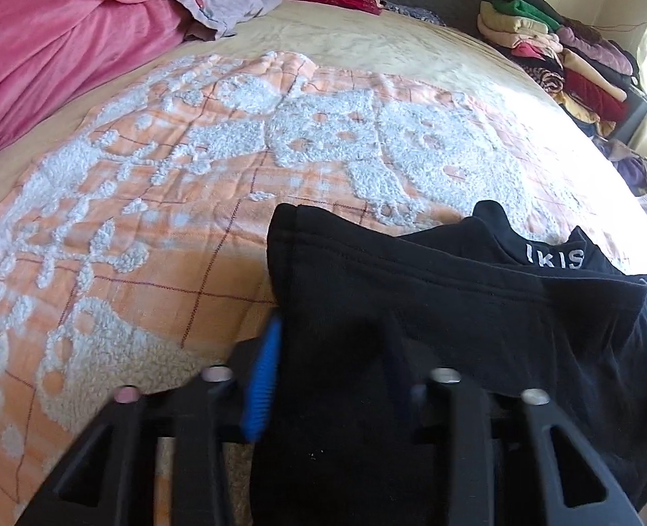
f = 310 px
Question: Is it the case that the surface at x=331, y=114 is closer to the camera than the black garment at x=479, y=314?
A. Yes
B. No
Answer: B

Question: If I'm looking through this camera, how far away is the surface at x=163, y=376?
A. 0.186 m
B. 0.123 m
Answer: B

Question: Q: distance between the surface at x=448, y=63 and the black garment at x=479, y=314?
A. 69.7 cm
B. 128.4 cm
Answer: A

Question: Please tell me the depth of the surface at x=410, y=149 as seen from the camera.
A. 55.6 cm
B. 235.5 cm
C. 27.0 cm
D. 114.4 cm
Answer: C

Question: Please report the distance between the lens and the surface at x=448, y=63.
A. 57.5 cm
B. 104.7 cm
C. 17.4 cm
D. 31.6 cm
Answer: A

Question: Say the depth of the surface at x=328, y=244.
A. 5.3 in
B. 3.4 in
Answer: A

